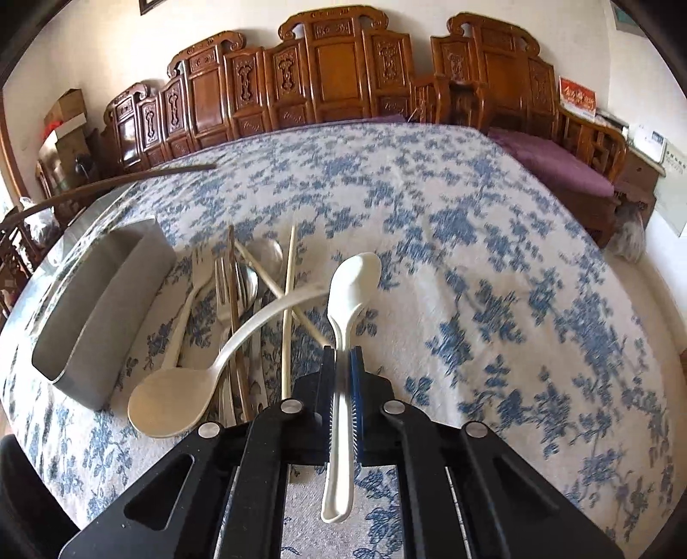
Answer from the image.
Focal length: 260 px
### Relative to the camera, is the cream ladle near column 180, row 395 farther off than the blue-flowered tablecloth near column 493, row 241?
No

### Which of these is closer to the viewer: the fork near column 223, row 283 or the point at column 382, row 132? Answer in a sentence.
Between the fork near column 223, row 283 and the point at column 382, row 132, the one more in the foreground is the fork near column 223, row 283.

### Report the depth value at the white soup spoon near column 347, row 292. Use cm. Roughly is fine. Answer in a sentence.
From where the picture was taken, the white soup spoon near column 347, row 292 is about 14 centimeters away.

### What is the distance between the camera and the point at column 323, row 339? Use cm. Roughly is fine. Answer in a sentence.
Measured from the camera, the point at column 323, row 339 is 17 centimeters away.

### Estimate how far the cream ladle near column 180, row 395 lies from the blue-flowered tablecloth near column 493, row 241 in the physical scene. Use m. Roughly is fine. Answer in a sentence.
The straight-line distance between the blue-flowered tablecloth near column 493, row 241 and the cream ladle near column 180, row 395 is 0.28 meters.

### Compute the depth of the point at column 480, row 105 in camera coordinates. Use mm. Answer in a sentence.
Seen from the camera, the point at column 480, row 105 lies at a depth of 526 millimeters.

